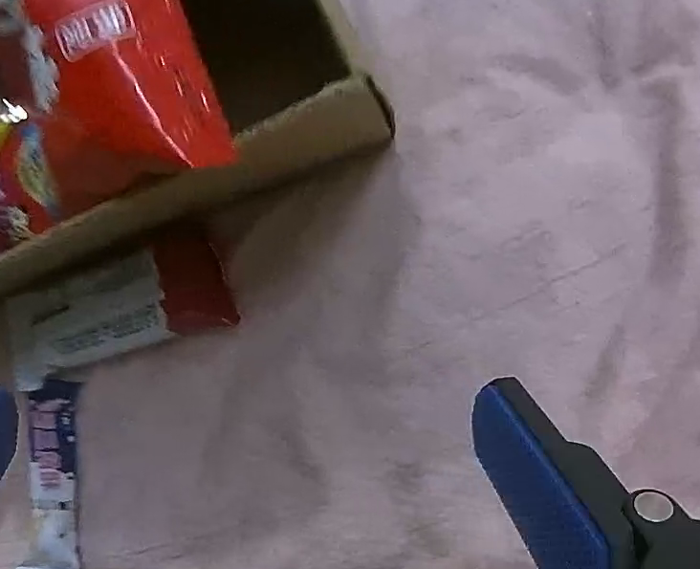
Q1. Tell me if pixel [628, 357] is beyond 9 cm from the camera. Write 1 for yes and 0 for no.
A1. 1

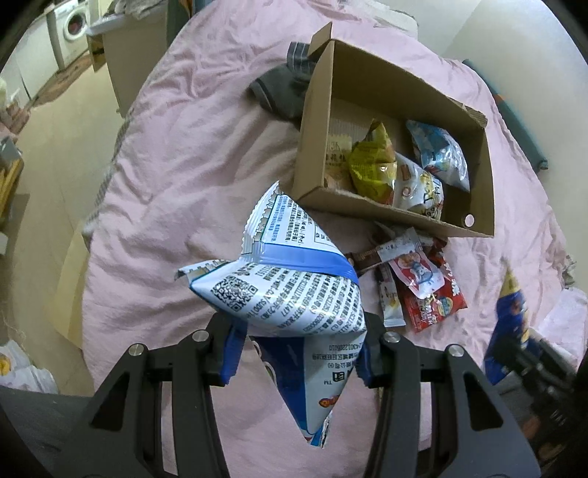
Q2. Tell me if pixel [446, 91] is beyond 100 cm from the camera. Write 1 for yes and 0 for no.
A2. 0

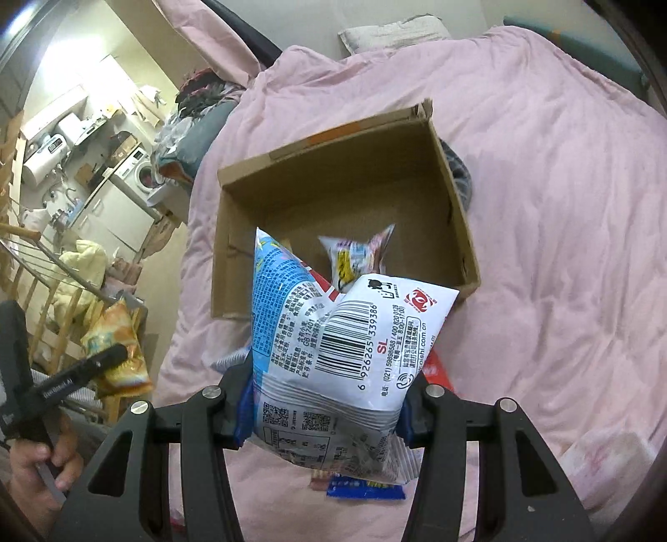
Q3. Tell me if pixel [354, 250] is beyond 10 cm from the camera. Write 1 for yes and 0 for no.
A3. 1

